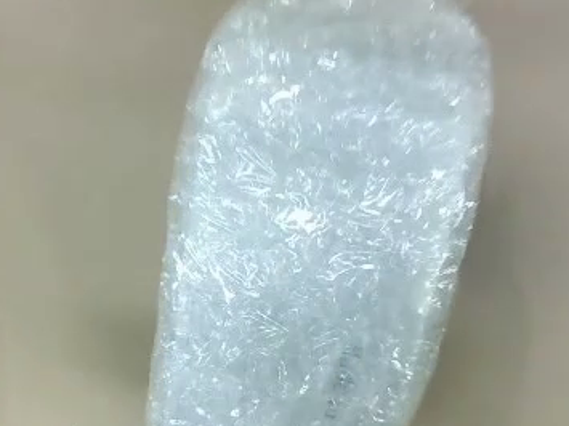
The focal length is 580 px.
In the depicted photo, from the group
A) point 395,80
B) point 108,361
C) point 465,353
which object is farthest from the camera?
point 108,361

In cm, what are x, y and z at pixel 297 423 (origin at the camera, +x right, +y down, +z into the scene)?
(0.3, 3.9, 10.2)

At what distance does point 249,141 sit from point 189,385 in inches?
1.83

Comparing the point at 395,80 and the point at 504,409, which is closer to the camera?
the point at 395,80

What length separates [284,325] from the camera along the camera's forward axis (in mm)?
99

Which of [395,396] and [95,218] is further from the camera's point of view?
[95,218]

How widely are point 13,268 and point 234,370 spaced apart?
0.129 metres

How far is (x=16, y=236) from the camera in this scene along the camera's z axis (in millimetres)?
192

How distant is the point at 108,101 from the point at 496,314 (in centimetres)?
13.9

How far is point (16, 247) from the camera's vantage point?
0.192 meters

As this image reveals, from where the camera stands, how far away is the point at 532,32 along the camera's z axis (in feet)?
0.509

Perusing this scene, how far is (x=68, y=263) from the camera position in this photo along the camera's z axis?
190 mm

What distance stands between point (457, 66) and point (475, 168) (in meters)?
0.017

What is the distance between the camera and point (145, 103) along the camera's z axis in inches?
6.95

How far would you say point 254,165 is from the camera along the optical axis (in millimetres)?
96

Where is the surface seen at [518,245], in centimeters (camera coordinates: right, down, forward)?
(7.1, 0.8, 16.6)

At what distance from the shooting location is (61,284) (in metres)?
0.192
